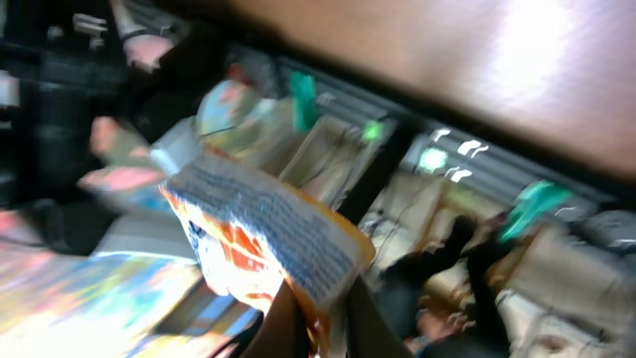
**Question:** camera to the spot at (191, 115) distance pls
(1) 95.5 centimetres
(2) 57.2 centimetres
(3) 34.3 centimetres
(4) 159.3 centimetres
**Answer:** (3) 34.3 centimetres

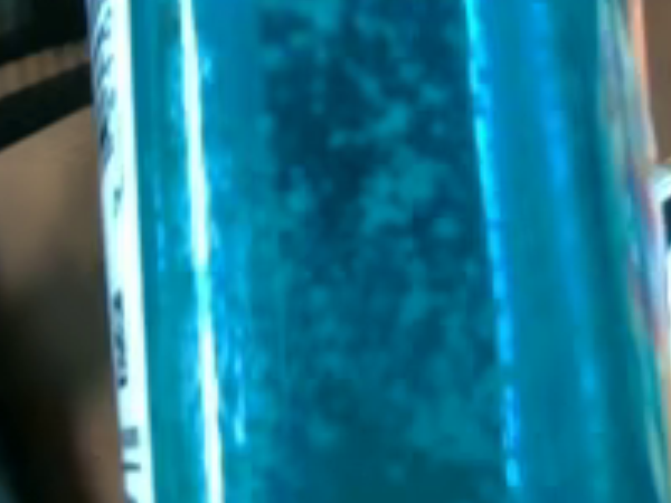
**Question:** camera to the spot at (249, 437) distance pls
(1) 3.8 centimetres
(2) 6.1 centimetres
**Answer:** (2) 6.1 centimetres

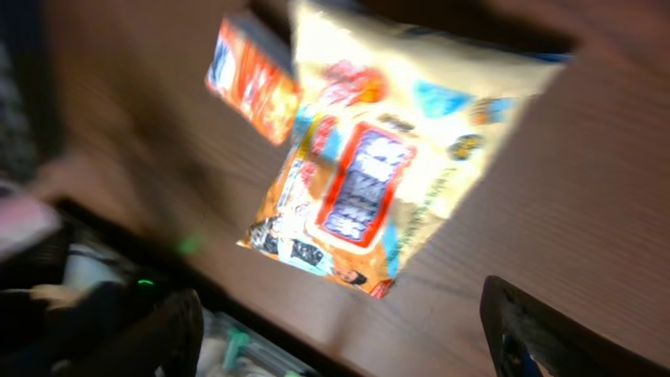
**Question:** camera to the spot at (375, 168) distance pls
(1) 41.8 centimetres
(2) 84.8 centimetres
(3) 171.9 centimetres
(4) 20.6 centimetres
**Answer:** (4) 20.6 centimetres

